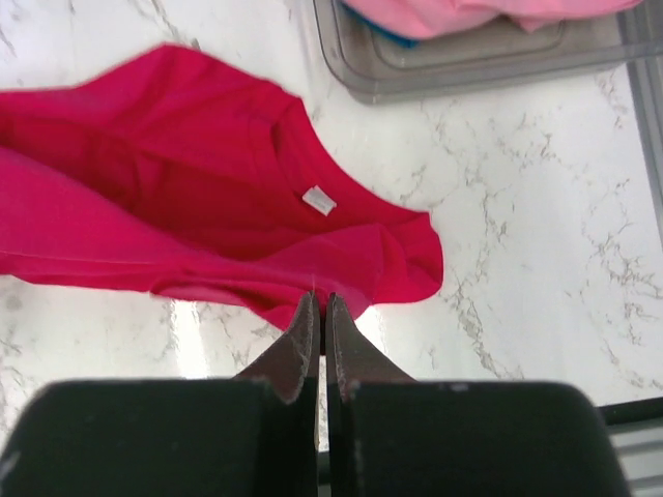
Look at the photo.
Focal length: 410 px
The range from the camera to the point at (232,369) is 358mm.
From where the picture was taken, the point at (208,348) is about 358mm away.
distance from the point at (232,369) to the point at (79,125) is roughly 252mm
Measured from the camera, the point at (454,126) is 377mm away.
